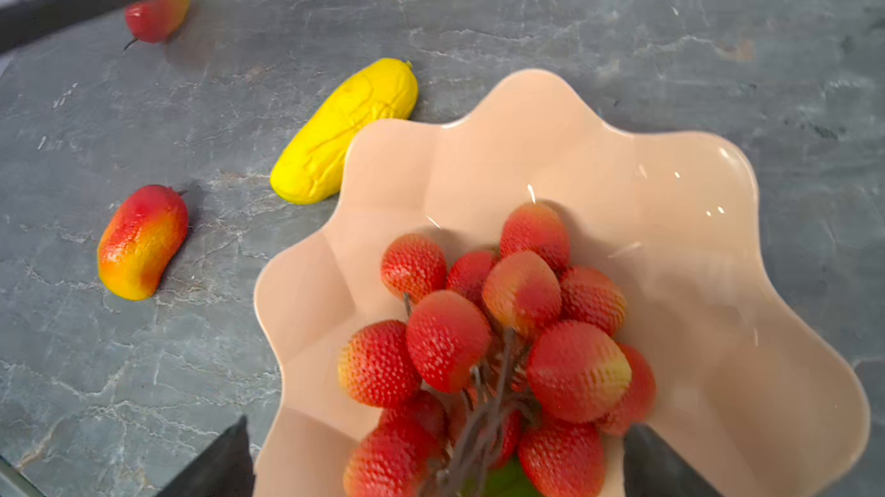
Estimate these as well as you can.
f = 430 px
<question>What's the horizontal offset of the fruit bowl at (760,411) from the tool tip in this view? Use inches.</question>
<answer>Just about 5.0 in to the right.</answer>
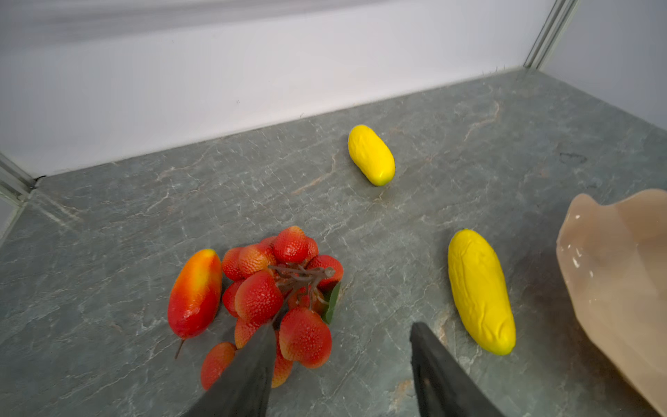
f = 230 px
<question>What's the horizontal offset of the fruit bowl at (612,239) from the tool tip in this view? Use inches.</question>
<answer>Just about 12.7 in to the right.</answer>
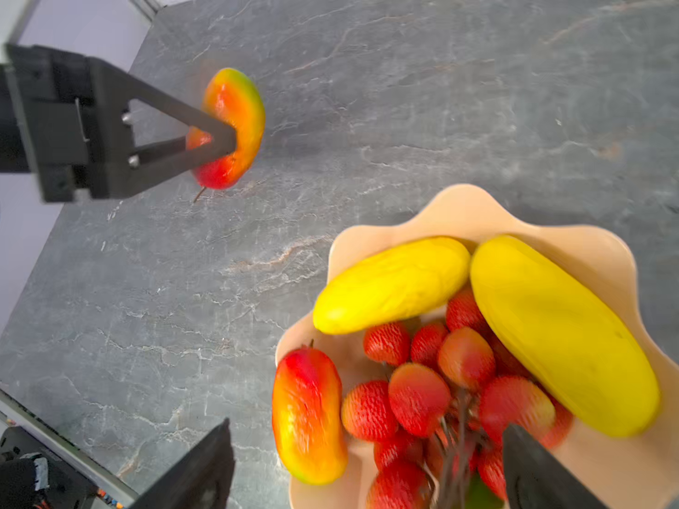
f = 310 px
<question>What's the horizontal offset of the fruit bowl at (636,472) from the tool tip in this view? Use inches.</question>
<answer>Just about 5.8 in to the right.</answer>
